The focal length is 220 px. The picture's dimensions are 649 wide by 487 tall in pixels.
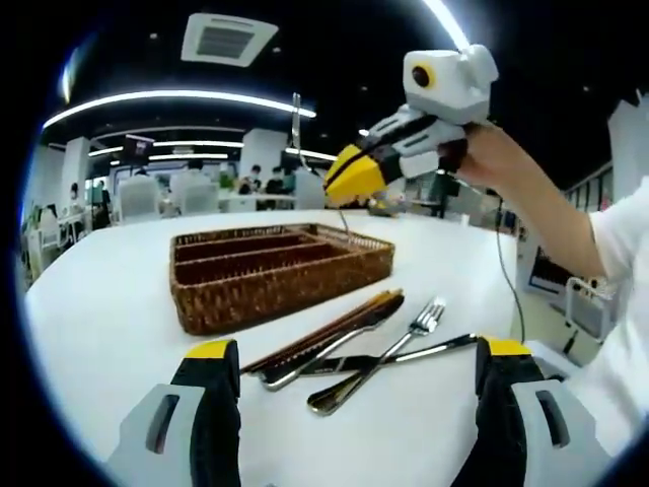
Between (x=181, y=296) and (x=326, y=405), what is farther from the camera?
(x=181, y=296)

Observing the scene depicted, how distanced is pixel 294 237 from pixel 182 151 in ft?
13.68

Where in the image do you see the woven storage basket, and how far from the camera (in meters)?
[274,290], 0.215 meters

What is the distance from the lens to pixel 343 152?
191 millimetres

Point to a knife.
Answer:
(330,349)

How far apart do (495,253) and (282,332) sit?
2.435ft

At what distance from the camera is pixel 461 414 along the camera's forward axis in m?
0.10

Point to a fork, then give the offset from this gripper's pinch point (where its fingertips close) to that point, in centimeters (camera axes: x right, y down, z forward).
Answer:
[390, 349], offset (4.2, 4.0, 5.3)

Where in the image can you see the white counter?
(111, 304)

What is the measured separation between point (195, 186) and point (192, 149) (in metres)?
2.43

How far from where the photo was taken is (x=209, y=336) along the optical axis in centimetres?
16.3

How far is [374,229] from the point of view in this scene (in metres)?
0.80

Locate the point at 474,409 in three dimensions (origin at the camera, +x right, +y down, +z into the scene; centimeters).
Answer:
(9.3, 11.7, 10.4)

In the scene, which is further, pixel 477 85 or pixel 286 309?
pixel 286 309

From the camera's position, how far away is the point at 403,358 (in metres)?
0.17

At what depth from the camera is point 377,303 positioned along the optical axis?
0.846 ft

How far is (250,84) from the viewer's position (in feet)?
7.05

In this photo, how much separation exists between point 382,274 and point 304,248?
134 millimetres

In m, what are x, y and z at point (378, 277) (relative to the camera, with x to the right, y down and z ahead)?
(0.051, 0.045, 0.344)

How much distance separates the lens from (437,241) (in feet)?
2.30

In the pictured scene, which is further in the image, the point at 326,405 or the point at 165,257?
the point at 165,257
